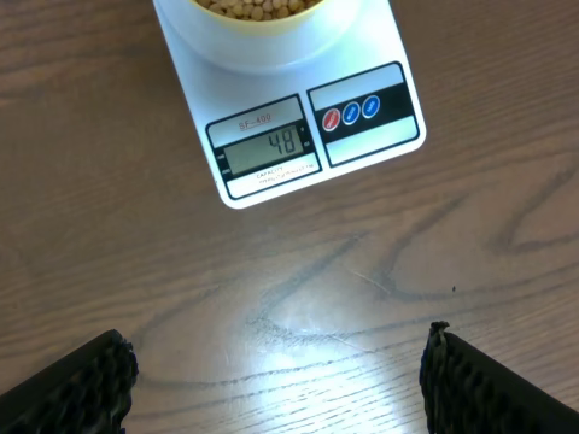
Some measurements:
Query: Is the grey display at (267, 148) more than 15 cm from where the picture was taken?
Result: Yes.
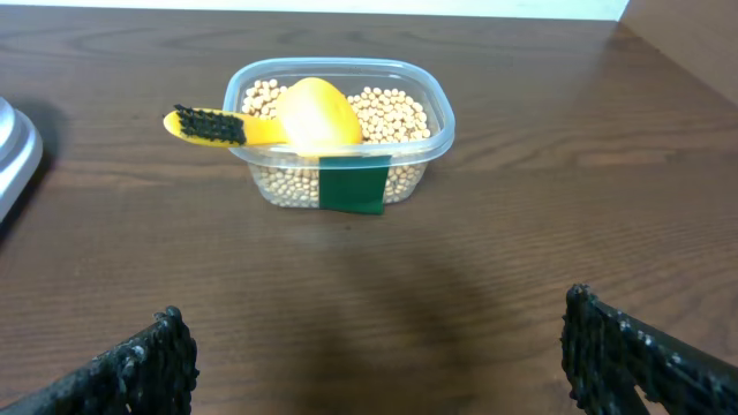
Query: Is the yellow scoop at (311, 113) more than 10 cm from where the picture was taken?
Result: Yes.
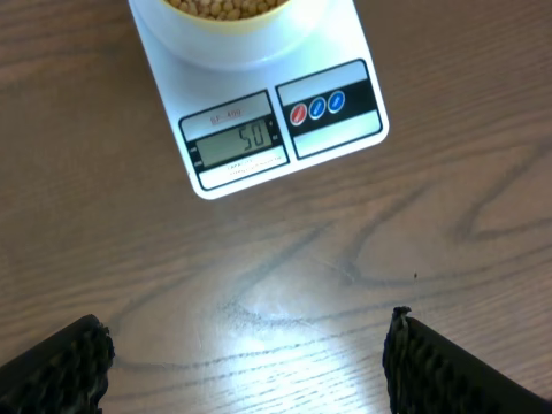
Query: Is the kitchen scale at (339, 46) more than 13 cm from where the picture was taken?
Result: Yes.
